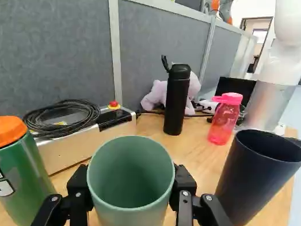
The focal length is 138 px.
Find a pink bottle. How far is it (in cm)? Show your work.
Pixel: (226, 119)
Edges: (222, 144), (228, 92)
Size in the image = √((228 − 222)² + (144 − 92)²) = 52 px
Physical size ≈ 17.6 cm
Depth = focal length × physical size / size in the image = 138 × 17.6 / 52 = 46.7 cm
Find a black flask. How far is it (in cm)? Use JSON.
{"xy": [176, 100], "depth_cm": 47.4}
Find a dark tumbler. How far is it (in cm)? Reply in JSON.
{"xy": [257, 174], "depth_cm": 19.0}
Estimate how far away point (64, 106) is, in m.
0.46
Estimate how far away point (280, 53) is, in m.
0.45
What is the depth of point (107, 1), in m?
0.45
